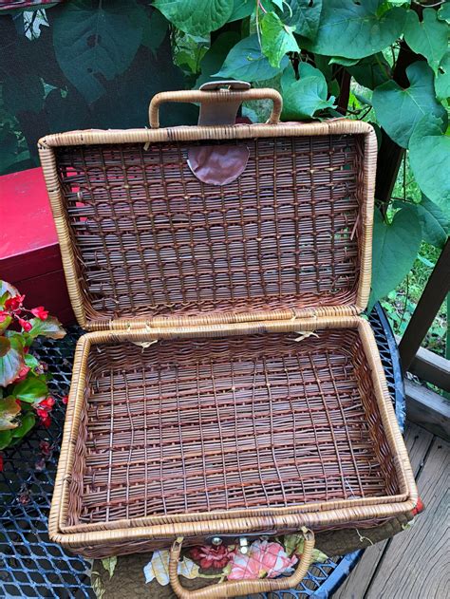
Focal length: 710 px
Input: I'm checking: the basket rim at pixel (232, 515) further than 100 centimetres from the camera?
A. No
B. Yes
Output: A
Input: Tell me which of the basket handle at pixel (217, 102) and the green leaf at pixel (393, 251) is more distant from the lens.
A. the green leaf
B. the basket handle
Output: A
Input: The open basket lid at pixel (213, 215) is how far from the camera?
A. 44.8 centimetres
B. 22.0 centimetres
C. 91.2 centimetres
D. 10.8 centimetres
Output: C
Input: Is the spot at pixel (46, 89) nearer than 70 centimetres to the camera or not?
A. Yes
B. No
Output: B
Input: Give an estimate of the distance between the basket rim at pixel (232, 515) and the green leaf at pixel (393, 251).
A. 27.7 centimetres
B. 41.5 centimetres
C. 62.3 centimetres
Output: B
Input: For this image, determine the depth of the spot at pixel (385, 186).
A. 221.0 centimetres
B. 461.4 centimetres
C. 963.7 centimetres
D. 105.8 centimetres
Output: D
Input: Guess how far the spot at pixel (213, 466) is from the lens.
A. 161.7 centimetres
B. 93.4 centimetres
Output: B
